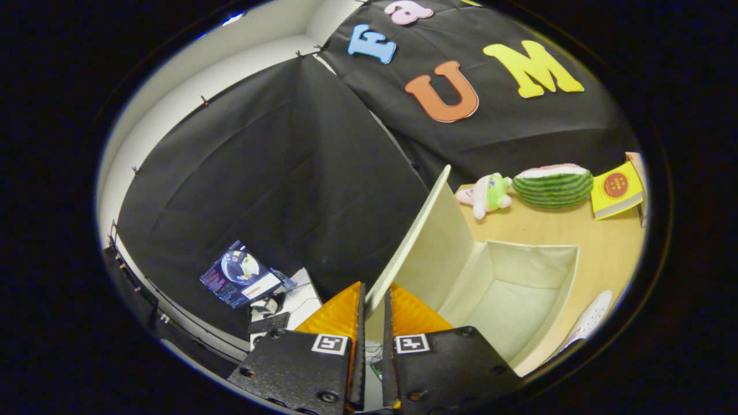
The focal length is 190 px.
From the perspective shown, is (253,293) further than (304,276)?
No

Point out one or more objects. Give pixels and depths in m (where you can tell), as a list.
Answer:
- white shoe (594, 316)
- yellow book (617, 189)
- wooden table (599, 230)
- cream storage box (568, 271)
- lit screen (239, 275): 0.709 m
- watermelon-shaped cushion (552, 184)

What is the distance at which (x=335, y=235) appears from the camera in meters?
1.03

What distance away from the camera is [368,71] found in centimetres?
72.5

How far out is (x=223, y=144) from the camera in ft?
2.17

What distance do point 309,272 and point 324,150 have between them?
2.729 feet

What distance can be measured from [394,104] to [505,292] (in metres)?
1.01

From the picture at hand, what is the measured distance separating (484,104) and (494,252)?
0.66 m

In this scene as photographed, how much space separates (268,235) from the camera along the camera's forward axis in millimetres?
889

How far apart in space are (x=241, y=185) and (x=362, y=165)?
65.7 cm

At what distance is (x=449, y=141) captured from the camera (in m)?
0.78

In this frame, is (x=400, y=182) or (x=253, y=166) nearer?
(x=253, y=166)

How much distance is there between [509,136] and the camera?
54.1 centimetres

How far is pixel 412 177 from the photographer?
1.03 m

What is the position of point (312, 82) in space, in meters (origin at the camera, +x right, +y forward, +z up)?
(-0.359, 0.774, 0.850)

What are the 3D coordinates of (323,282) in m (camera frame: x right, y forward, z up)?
(-0.328, 1.081, -0.533)

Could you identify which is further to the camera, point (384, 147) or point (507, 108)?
point (384, 147)

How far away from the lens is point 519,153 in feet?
1.82
